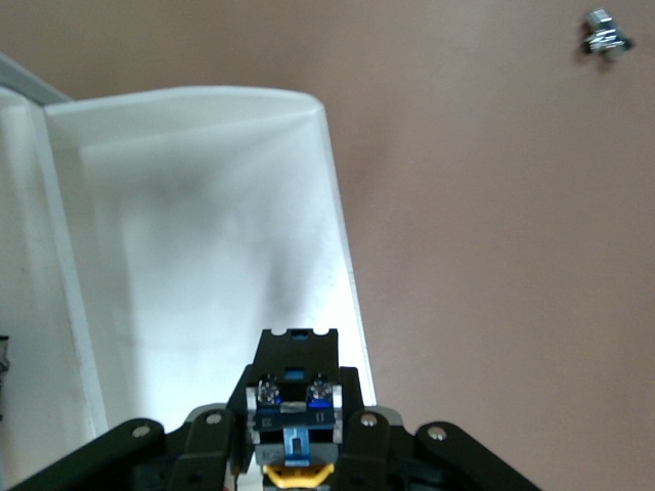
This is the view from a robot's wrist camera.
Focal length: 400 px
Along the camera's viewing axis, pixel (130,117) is 27.6 cm out.
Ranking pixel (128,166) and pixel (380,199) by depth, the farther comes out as pixel (380,199).
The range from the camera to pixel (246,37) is 37.0 cm.
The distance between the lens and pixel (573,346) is 39.8 cm.
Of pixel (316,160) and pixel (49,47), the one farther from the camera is pixel (49,47).
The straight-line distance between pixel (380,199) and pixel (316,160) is 9.3 cm.
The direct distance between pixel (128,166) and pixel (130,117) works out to 4.0 cm.
